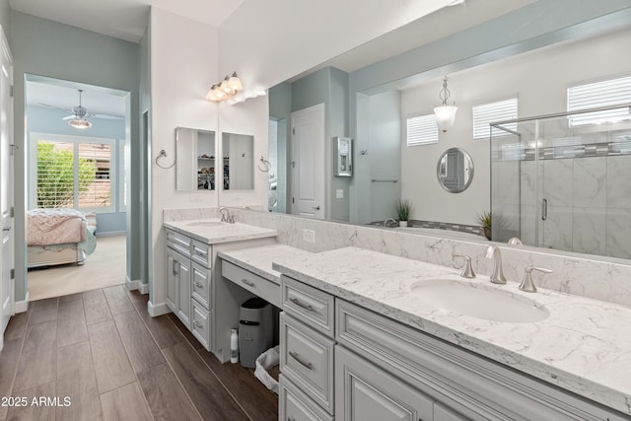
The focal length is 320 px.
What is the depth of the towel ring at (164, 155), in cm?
316.0
